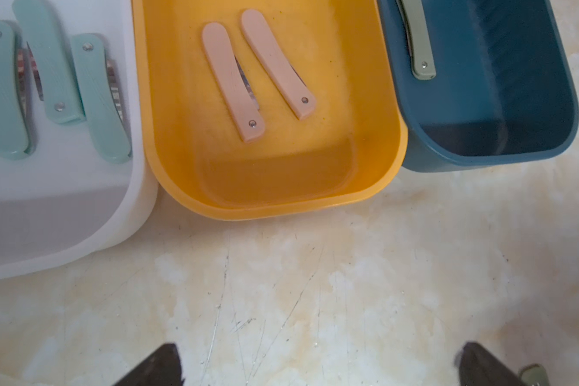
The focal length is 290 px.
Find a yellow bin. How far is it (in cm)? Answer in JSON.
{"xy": [320, 161], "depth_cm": 24.7}
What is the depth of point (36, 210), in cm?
19.9
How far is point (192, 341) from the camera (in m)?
0.21
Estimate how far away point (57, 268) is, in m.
0.20
